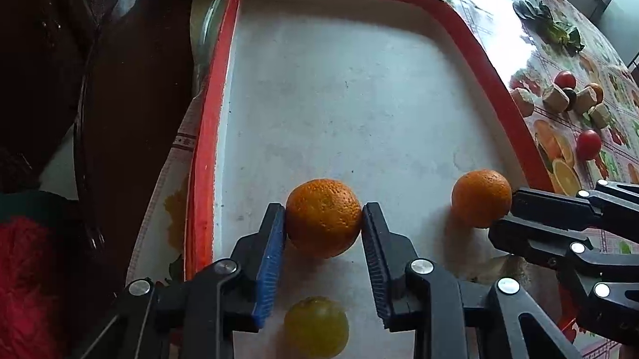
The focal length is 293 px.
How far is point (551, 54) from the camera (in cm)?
33.7
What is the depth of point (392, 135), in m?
0.18
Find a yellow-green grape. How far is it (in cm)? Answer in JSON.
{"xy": [317, 328], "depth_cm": 9.2}
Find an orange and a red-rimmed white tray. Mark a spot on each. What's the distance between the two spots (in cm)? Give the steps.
Orange: at (323, 217), depth ≈ 11.1 cm
Red-rimmed white tray: at (479, 48), depth ≈ 22.1 cm
Offset in the image plane ≈ 17.4 cm
Depth offset = 22.1 − 11.1 = 11.0 cm
Distance = √(offset in the image plane² + depth offset²) = √(17.4² + 11.0²) = 20.6 cm
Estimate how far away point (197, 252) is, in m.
0.10
